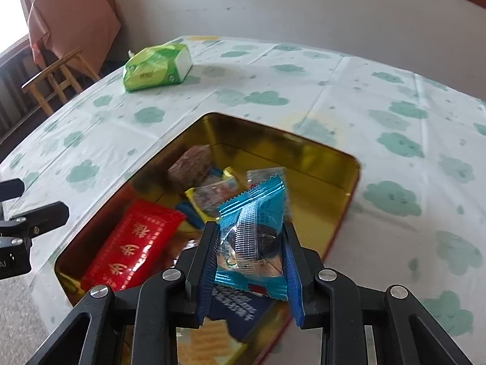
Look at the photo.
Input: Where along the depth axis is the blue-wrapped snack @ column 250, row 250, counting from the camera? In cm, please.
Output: 10.0 centimetres
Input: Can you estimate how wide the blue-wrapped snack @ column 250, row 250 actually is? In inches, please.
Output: 1.1 inches
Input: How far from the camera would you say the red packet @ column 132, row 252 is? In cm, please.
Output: 17.2 centimetres
